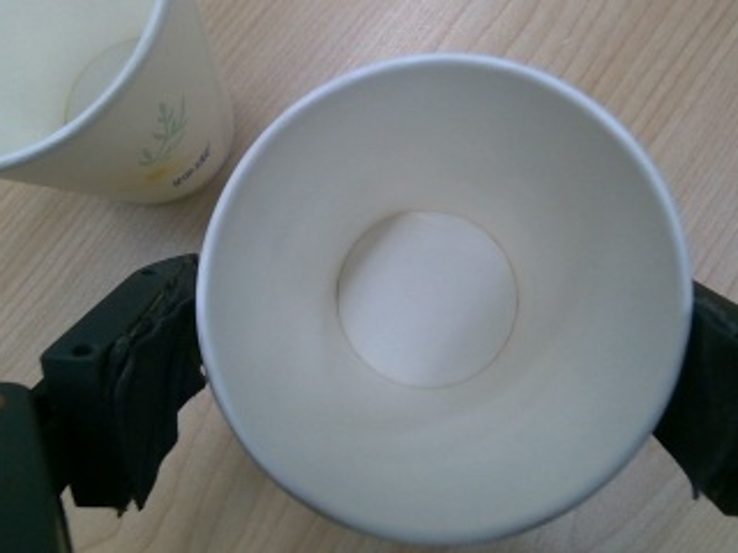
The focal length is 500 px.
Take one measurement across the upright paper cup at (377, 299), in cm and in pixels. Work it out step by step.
Actual size ≈ 6.9 cm
Edges: (197, 299), (690, 299)
Apparent size = 690 − 197 = 493 px
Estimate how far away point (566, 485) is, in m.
0.069
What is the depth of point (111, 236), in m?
0.160
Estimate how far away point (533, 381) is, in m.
0.094
